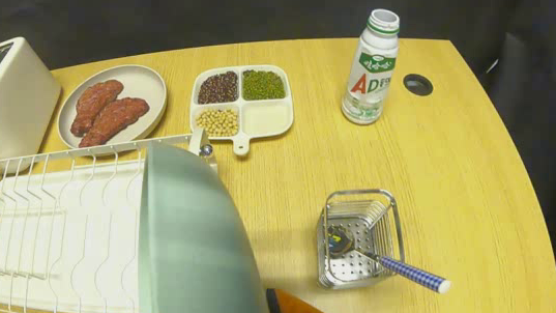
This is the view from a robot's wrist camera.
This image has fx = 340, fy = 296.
Operator: What's the camera depth reading for the table at pixel (x=483, y=189), in cm?
Robot: ~43.6 centimetres.
Operator: Looking at this photo, would you say the spot at (x=326, y=12) is nearer to the camera than the spot at (x=452, y=108)? True or false?
Robot: False.
Operator: please estimate depth for the spot at (x=525, y=86)
Use cm.
Robot: ~68.0 centimetres.
